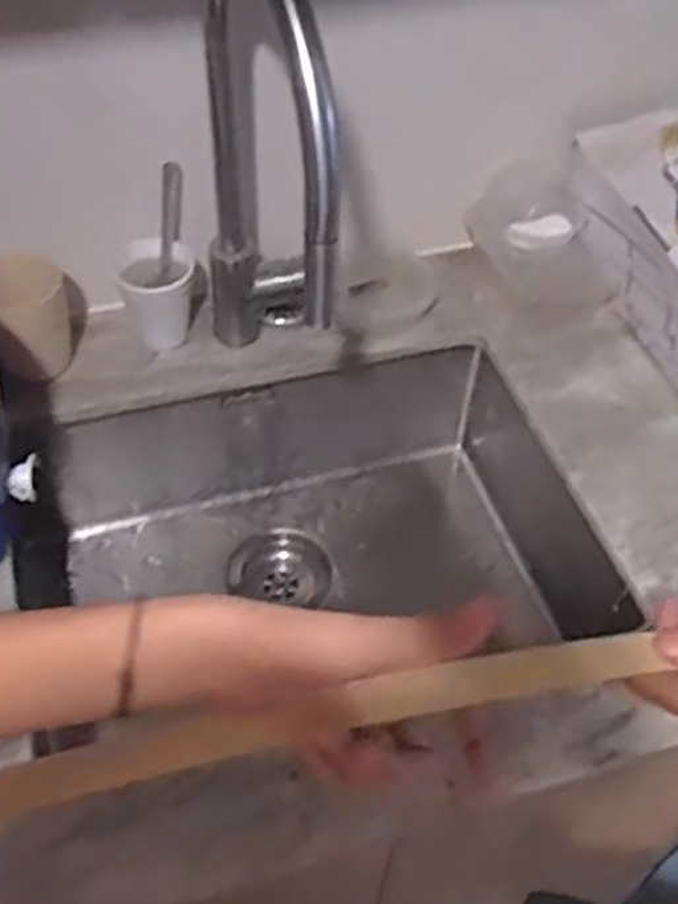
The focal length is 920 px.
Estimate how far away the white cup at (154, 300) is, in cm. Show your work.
Edge pixels: (155, 238), (155, 352)
Real size ≈ 11.3 cm
Size in pixels = 352 - 238 = 114 px
Depth = focal length · real size / size in pixels = 920 · 11.3 / 114 = 91.2 cm
